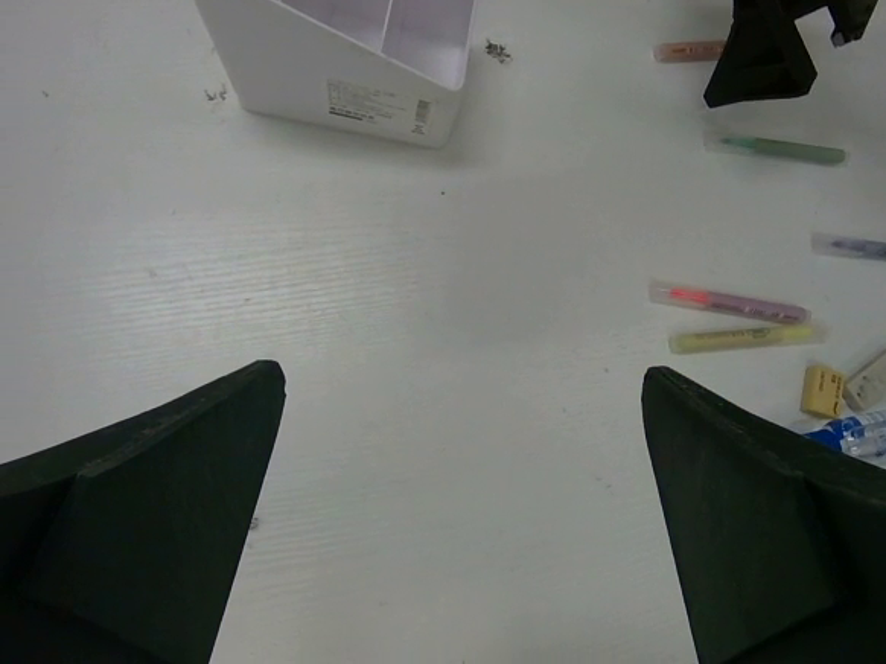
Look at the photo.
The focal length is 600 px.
### If a tool sits on the left side of the green pen near (x=746, y=145) in the camera's view and pushes it sideways, will the green pen near (x=746, y=145) move away from the gripper?
yes

### Would shifting the gripper slightly rightward, as seen by the camera, bring it nearer to the pink pen near (x=672, y=294)?
yes

